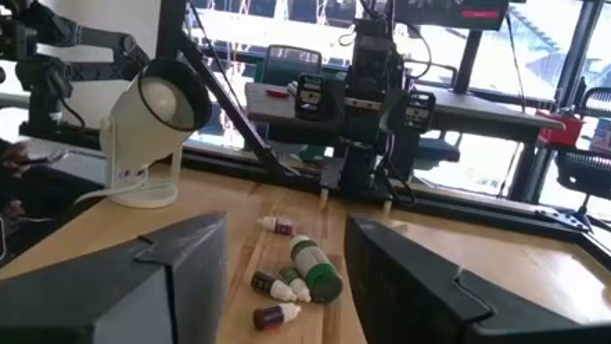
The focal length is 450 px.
[request] how far is the tiny vial at [273, 316] in front of gripper along the direction its pointing
Reply in plain English.
[reply] Moving straight along its axis, the tool tip reaches the level of the tiny vial at [273, 316] after 9.1 inches.
[request] How far vertically does the tiny vial at [273, 316] sit from the gripper's forward line, in the gripper's own frame? Reply in plain English.
[reply] Looking through the wrist camera, the vertical separation between the gripper's forward line and the tiny vial at [273, 316] is 8.9 inches down.
